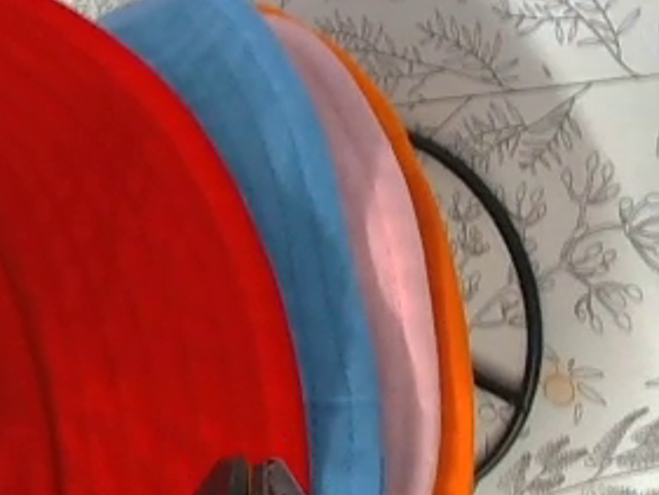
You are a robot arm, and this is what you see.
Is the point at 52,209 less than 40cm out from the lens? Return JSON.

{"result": true}

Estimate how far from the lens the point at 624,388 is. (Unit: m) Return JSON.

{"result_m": 0.29}

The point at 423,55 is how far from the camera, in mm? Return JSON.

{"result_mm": 320}

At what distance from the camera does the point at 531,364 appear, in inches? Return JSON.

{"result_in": 12}

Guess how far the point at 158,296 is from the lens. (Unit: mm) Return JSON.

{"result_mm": 183}

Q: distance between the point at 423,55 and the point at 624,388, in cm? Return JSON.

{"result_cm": 13}

